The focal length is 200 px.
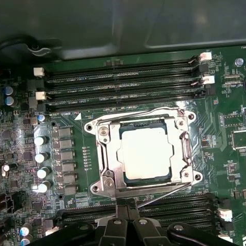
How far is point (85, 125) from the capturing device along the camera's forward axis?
18.1cm

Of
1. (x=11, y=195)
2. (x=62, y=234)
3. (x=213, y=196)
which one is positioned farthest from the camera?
(x=213, y=196)

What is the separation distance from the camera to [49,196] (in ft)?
0.58

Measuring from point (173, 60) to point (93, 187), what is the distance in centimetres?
13.7

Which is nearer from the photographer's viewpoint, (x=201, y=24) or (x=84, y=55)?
(x=201, y=24)

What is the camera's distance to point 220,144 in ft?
0.63

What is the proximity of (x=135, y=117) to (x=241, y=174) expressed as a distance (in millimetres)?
112

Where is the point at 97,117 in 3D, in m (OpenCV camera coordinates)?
(-0.023, -0.005, 0.183)

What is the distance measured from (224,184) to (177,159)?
0.176 feet

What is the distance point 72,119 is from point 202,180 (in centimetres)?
13.1

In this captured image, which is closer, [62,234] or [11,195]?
[62,234]

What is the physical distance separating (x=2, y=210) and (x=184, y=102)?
0.19 m

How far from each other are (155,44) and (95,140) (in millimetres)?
99

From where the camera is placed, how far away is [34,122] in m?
0.18

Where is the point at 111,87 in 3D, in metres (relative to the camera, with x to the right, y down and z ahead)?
(-0.011, -0.032, 0.185)

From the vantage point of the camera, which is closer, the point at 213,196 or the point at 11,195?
the point at 11,195

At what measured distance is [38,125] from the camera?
0.18 m

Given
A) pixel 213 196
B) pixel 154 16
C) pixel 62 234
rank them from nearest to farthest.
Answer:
pixel 62 234
pixel 154 16
pixel 213 196

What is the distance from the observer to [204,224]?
182mm

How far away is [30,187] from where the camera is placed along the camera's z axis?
0.18 m

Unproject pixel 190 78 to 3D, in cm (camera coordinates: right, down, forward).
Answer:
(6.1, -4.1, 18.8)

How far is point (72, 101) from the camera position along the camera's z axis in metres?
0.18

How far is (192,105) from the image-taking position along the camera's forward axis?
19.2 centimetres
